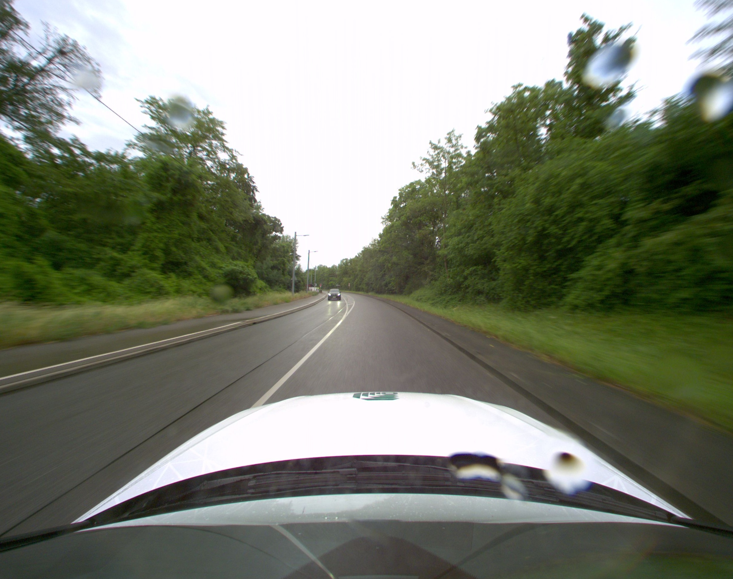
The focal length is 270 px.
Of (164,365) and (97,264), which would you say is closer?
(164,365)

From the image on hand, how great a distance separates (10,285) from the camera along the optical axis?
10.5 m

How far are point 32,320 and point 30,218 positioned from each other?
11.3 metres

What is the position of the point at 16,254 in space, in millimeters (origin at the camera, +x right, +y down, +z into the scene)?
(-16138, -1494, 12469)

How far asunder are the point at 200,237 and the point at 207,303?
1134cm

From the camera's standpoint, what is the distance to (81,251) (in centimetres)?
1509

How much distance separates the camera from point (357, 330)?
34.4 feet

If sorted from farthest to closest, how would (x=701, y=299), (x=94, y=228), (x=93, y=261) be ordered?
1. (x=94, y=228)
2. (x=93, y=261)
3. (x=701, y=299)

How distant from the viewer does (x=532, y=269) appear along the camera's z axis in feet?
38.6

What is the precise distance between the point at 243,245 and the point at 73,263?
75.5 feet

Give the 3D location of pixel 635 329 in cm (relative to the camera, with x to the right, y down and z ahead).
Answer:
(658, 101, 683)

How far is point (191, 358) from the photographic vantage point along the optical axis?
626cm

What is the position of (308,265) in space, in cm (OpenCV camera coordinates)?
(-1275, -441, 5496)

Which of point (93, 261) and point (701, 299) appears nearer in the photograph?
point (701, 299)

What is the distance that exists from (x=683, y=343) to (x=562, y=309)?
4.61 meters

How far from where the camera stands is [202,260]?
21539 mm

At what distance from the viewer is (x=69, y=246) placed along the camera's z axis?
565 inches

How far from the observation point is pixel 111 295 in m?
13.7

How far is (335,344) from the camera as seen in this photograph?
303 inches

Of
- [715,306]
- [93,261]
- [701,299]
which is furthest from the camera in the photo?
[93,261]

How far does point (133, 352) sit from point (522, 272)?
541 inches

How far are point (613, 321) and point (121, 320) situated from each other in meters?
15.5

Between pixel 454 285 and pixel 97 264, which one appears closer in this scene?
pixel 97 264
